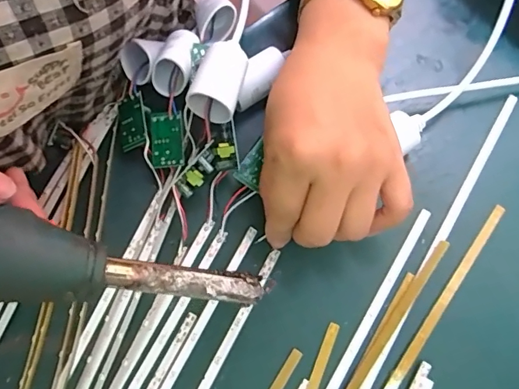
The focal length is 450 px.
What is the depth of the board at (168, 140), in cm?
29.6
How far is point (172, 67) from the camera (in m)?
0.29
